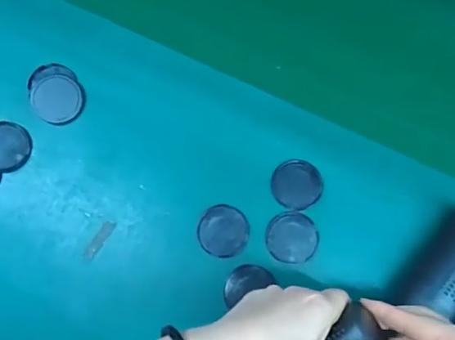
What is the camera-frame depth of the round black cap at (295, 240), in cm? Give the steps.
Opposite edges: (264, 238), (319, 238)
Physical size across the line of sight ≈ 5.3 cm
Size in pixels = 319 − 264 = 55 px
Focal length ≈ 490 px
Distance from the camera = focal length × physical size / size in pixels = 490 × 5.3 / 55 = 47.2 cm
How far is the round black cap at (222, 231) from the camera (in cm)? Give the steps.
Opposite edges: (222, 203), (222, 258)
Physical size across the line of sight ≈ 5.3 cm
Size in pixels = 258 − 203 = 55 px
Distance from the camera = focal length × physical size / size in pixels = 490 × 5.3 / 55 = 47.2 cm
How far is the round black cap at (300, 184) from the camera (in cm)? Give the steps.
Opposite edges: (270, 184), (323, 184)
Physical size across the line of sight ≈ 5.3 cm
Size in pixels = 323 − 270 = 53 px
Distance from the camera = focal length × physical size / size in pixels = 490 × 5.3 / 53 = 49.0 cm
